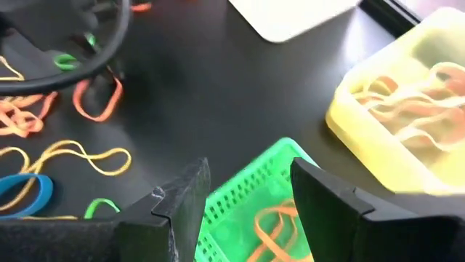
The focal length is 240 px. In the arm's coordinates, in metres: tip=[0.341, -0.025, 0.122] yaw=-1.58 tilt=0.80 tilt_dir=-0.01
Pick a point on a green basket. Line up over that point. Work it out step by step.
Green basket: at (257, 189)
Going straight down, the gripper lands at: (242, 205)
Error right in the image ≈ 0.015 m
Error up in the image ≈ 0.015 m
Image right, in the arm's axes = (cos(yaw), sin(yaw)) = (cos(-1.58), sin(-1.58)) = (-0.009, -1.000)
Image up, in the arm's axes = (-sin(yaw), cos(yaw)) = (1.000, -0.009)
Move = error right · image right + error up · image up = 0.015 · (-0.009, -1.000) + 0.015 · (1.000, -0.009) = (0.015, -0.015) m
New position = tip + move = (0.341, -0.025) + (0.015, -0.015) = (0.356, -0.040) m
Length of the move = √(0.015² + (-0.015)²) = 0.021 m
Lined up before the move (within 0.02 m)? 0.021 ≥ 0.02, so no
